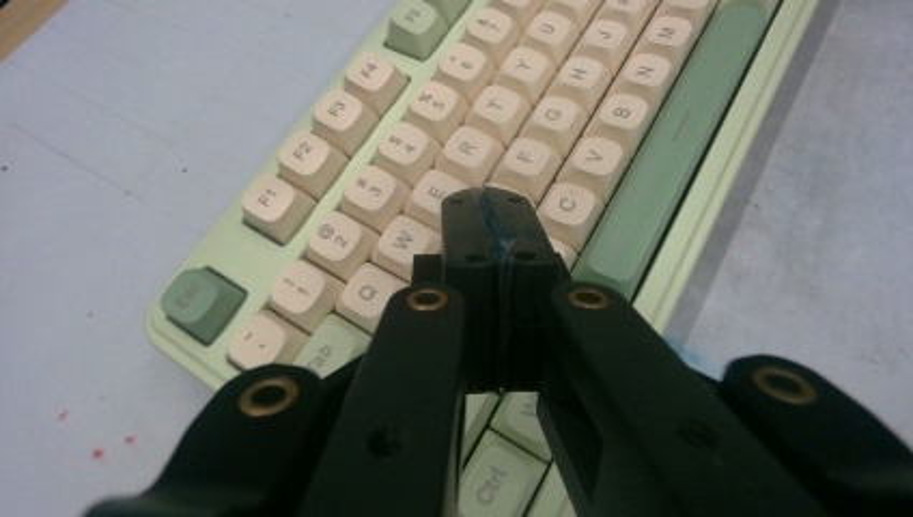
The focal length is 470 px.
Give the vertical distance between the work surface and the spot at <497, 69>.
28 mm

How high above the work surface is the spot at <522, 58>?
32 mm

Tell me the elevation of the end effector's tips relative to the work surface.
58 mm

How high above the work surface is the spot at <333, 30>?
0 mm

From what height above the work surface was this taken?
153 mm

